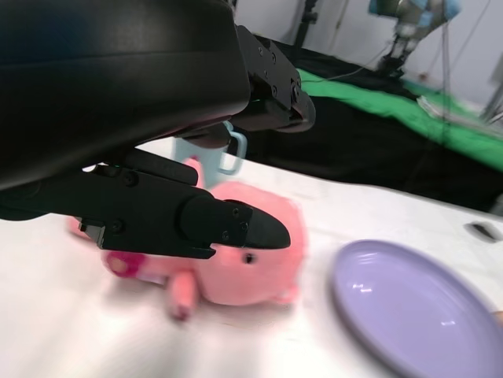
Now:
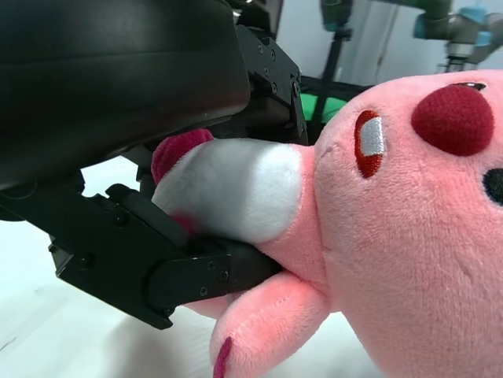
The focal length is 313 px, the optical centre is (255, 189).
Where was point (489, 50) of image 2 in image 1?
[428, 30]
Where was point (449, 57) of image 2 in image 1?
[395, 35]
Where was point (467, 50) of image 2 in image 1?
[410, 31]
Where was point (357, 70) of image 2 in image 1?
[317, 33]
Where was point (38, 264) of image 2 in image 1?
hidden
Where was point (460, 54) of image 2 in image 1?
[404, 34]
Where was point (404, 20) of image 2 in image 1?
out of view
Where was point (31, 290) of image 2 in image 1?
hidden
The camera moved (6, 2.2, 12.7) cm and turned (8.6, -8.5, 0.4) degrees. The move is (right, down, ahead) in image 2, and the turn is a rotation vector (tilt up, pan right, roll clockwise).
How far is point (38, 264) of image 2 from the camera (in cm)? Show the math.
Match in image 1: hidden, so can't triangulate
Depth by eye ≈ 25.8 cm
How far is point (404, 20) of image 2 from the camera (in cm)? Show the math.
Match in image 1: out of view, so can't triangulate
Depth by eye ≈ 158.3 cm
